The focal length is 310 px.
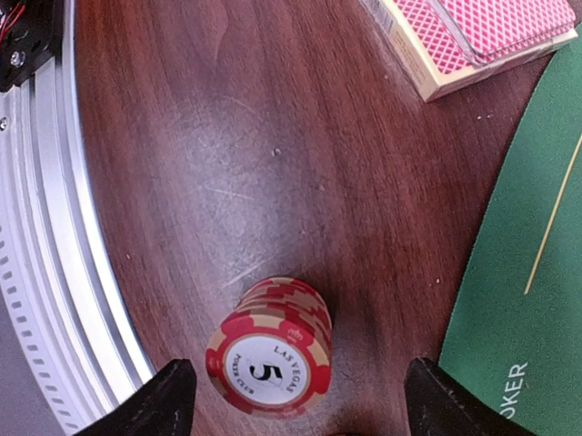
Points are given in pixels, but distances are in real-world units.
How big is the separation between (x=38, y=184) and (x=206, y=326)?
5.41 inches

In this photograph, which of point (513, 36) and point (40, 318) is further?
point (40, 318)

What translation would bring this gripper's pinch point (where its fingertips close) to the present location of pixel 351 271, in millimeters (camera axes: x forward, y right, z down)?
(32, 21, -32)

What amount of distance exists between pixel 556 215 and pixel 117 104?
0.22 metres

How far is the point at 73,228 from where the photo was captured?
141 millimetres

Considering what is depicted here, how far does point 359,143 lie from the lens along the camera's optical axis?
0.397 ft

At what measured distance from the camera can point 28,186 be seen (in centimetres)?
14.5

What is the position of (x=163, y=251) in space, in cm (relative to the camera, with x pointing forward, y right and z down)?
(13.5, -6.2, 1.6)

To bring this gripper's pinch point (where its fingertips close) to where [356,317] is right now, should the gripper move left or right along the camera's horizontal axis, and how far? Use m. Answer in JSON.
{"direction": "right", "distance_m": 0.024}

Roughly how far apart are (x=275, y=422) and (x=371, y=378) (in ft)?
0.18

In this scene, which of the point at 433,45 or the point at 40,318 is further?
the point at 40,318

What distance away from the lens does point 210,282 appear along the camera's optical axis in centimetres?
13.3

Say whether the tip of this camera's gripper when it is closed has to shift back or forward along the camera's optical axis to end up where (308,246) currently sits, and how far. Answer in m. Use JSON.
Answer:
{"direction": "forward", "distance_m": 0.034}

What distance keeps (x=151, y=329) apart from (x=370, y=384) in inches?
4.36

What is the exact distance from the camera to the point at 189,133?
13.0cm

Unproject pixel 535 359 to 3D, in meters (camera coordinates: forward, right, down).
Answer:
(0.112, 0.122, 0.073)

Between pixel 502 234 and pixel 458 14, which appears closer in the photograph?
pixel 458 14

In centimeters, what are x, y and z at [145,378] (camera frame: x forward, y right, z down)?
(14.1, -8.3, 9.0)

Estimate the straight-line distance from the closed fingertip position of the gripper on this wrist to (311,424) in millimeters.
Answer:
63

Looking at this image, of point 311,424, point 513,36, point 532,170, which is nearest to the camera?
point 513,36

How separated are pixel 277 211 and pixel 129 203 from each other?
0.245ft

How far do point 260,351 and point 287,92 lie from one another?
0.329 feet

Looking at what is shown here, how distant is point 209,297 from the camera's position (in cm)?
13.3

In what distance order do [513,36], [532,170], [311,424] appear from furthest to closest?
[311,424] → [532,170] → [513,36]

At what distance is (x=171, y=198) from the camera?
0.436 ft

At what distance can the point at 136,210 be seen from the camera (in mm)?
136

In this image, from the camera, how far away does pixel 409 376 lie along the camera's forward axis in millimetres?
91
